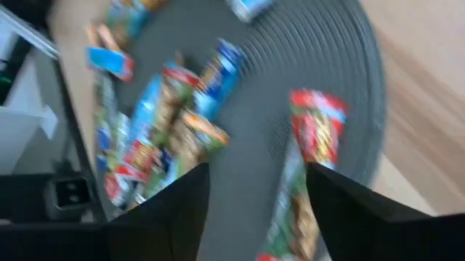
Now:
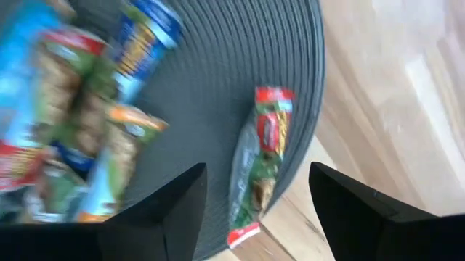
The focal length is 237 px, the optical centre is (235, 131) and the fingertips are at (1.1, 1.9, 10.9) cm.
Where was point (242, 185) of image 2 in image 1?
[282, 200]
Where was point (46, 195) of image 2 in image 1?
[147, 185]
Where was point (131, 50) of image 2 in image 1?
[205, 74]
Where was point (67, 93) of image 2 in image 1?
[171, 108]
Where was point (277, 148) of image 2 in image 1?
[316, 155]
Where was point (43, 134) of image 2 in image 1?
[155, 136]
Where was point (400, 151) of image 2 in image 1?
out of view
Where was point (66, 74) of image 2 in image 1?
[172, 95]
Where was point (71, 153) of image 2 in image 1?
[166, 155]
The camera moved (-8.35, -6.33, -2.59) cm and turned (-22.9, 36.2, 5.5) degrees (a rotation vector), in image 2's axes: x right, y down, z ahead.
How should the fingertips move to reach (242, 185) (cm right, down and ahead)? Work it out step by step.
In image 1: (282, 200)
Lens distortion: small
Without the rotation = (282, 200) rotated by (22.9, -36.2, -5.5) degrees = (126, 104)
Parallax in x = 126 − 242 = -116 px
Pixels from centre = 126 − 235 = -109 px
Depth = (focal length × move right − pixels from centre × move ahead) / parallax = (237 × (-8.35) − (-109) × (-2.59)) / (-116) = (-1978.95 − 282.31) / (-116) = -2261.26 / (-116) = 19.5 cm
Right of the camera = (x − centre x) × depth / focal length = (242 − 235) × 19.5 / 237 = 0.6 cm
Down from the camera = (y − centre y) × depth / focal length = (185 − 131) × 19.5 / 237 = 4.4 cm
From the fingertips = (right, down, depth) − fingertips = (0.6, 4.4, 19.5) − (1.1, 1.9, 10.9) = (-0.5, 2.5, 8.6) cm
Would the fingertips close on that exact spot? no
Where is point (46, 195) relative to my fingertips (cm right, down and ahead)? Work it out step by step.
In image 1: (147, 185)
Lens distortion: small
Without the rotation = (147, 185) rotated by (22.9, -36.2, -5.5) degrees = (-110, 113)
Parallax in x = -110 − 46 = -156 px
Pixels from centre = -110 − 235 = -345 px
Depth = (focal length × move right − pixels from centre × move ahead) / parallax = (237 × (-8.35) − (-345) × (-2.59)) / (-156) = (-1978.95 − 893.55) / (-156) = -2872.5 / (-156) = 18.4 cm
Right of the camera ≈ -14.9 cm
Down from the camera ≈ 5.0 cm
From the fingertips = (right, down, depth) − fingertips = (-14.9, 5.0, 18.4) − (1.1, 1.9, 10.9) = (-16.0, 3.1, 7.5) cm
Would the fingertips close on that exact spot? no
